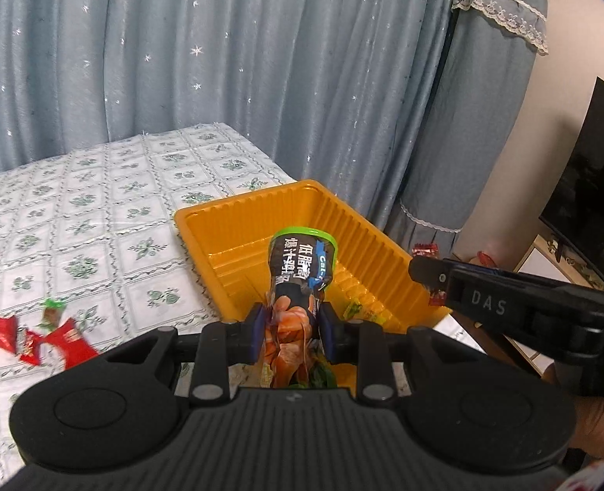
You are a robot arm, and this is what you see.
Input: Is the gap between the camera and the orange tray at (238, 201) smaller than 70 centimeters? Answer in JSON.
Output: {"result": true}
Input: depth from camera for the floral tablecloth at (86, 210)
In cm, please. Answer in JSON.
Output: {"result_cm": 38.4}
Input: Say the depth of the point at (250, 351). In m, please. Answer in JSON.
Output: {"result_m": 0.099}
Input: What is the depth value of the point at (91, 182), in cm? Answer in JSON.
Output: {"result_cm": 44.2}
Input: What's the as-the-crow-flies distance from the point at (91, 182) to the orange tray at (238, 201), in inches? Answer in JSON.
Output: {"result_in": 13.3}
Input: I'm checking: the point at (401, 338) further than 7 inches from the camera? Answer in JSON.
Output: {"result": false}
